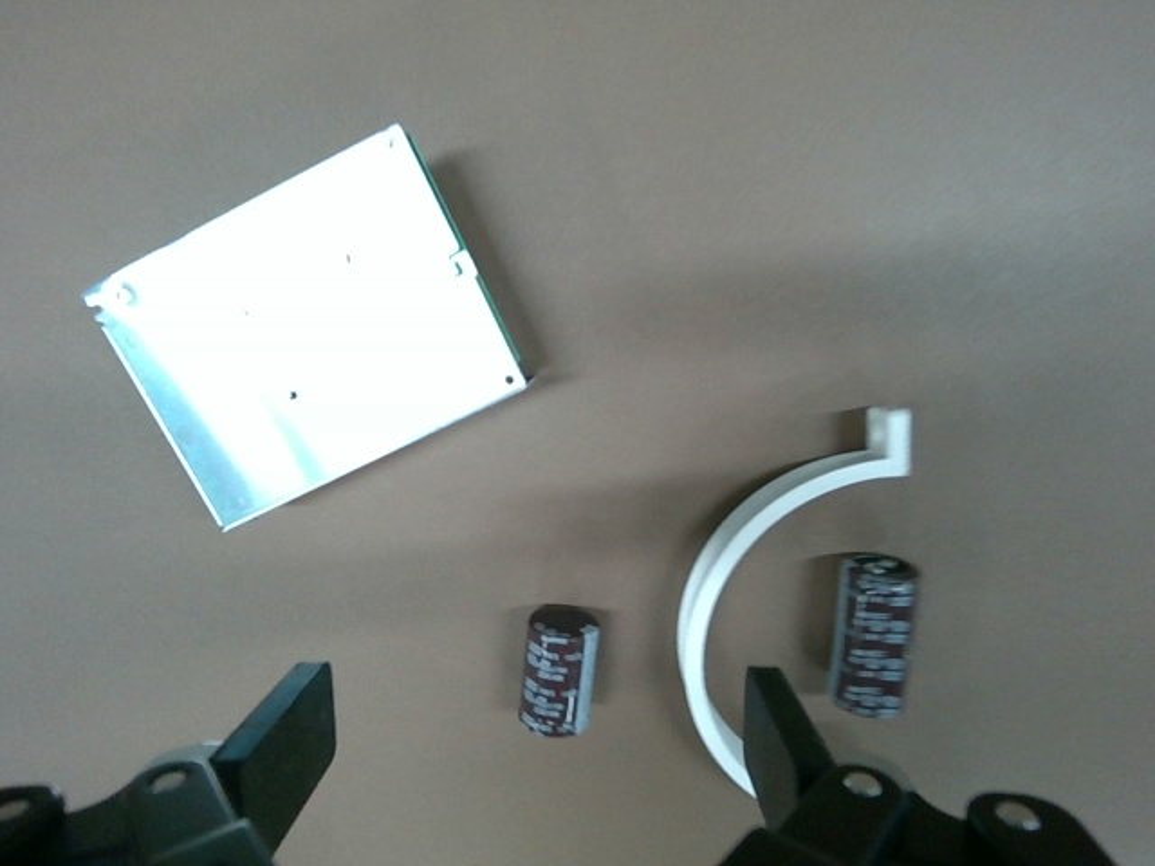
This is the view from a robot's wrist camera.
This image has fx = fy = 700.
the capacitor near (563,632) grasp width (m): 0.028
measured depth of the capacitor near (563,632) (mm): 281
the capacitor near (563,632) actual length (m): 0.052
